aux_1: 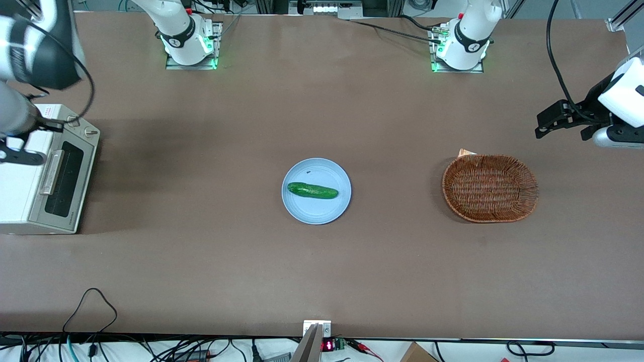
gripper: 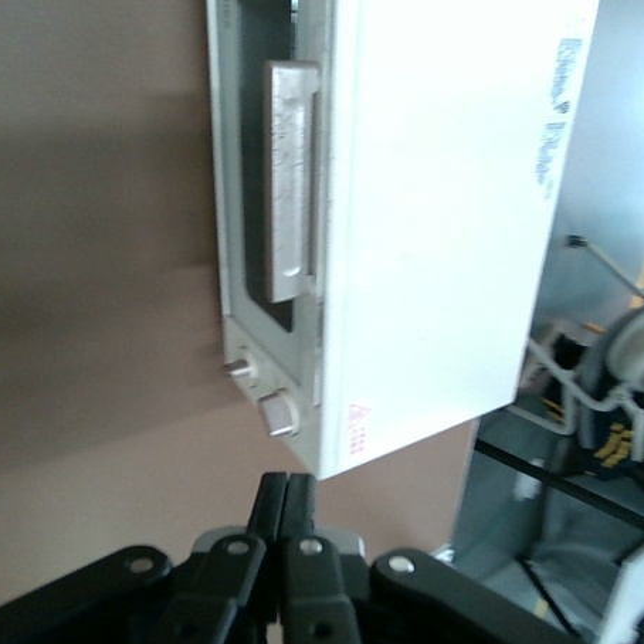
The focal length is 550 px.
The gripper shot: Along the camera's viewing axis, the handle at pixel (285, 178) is thirty centimetres out.
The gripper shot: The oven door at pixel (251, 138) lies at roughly thirty-nine centimetres from the camera.
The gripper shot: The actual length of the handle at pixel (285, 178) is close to fourteen centimetres.
